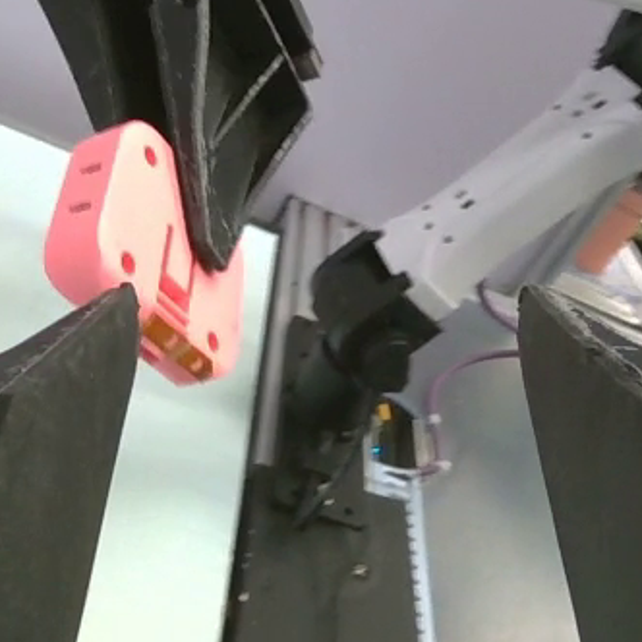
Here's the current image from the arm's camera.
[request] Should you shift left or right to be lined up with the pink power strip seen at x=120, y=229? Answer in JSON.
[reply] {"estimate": "left"}
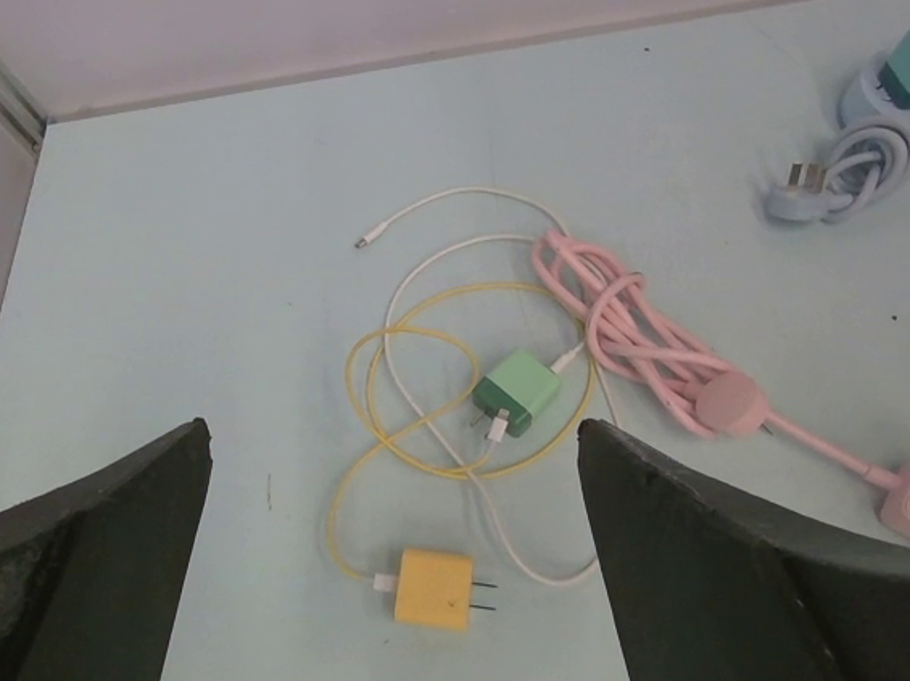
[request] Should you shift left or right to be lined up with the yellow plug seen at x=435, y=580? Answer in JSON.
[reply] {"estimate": "right"}
